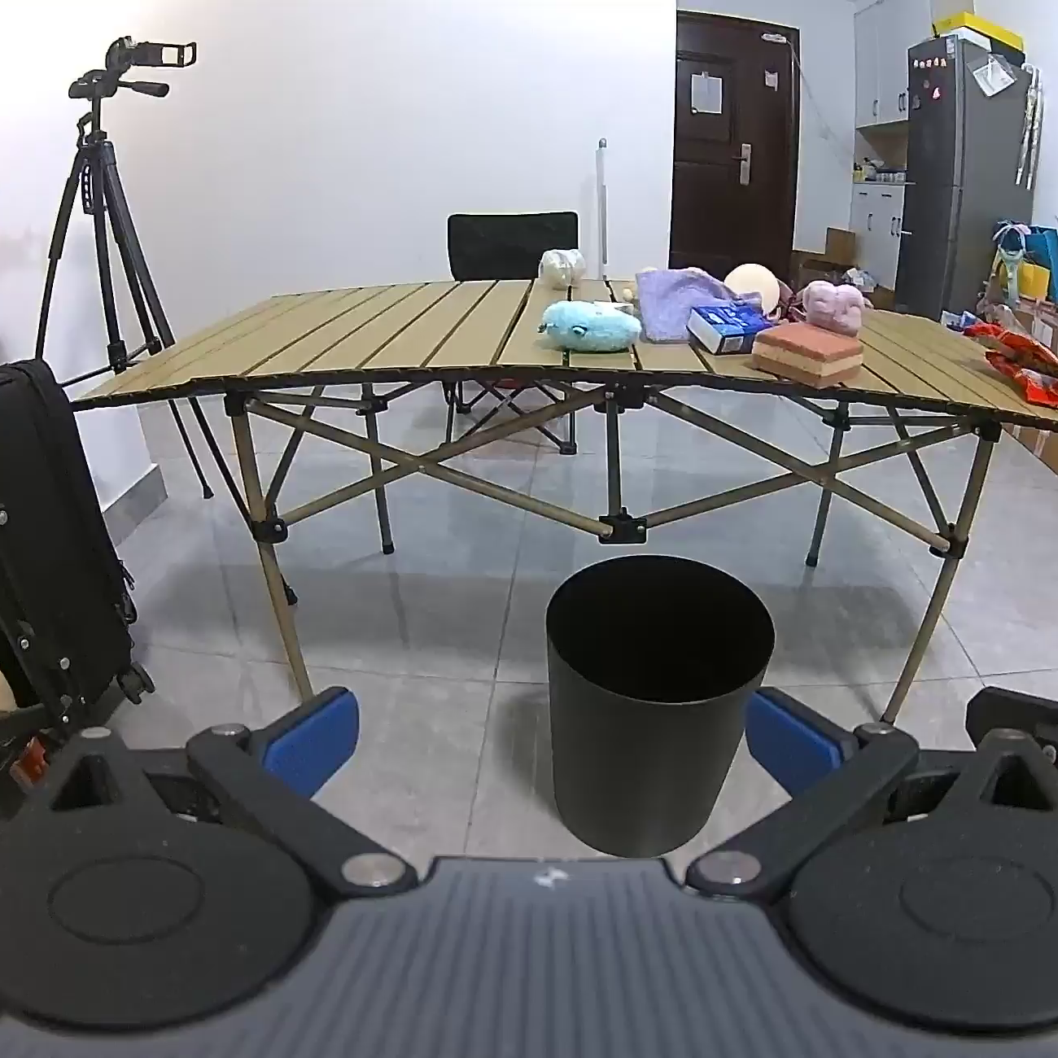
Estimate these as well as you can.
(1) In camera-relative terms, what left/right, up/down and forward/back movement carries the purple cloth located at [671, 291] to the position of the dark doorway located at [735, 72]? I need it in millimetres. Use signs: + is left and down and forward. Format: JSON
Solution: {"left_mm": -1174, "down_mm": -3105, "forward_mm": 2649}
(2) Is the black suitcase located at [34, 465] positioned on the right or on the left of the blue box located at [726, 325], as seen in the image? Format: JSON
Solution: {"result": "left"}
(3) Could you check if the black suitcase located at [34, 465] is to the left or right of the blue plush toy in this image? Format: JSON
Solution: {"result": "left"}
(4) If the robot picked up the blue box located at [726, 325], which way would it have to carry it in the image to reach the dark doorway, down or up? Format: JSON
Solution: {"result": "up"}
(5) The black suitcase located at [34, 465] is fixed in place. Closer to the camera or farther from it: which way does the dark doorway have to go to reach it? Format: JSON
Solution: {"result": "closer"}
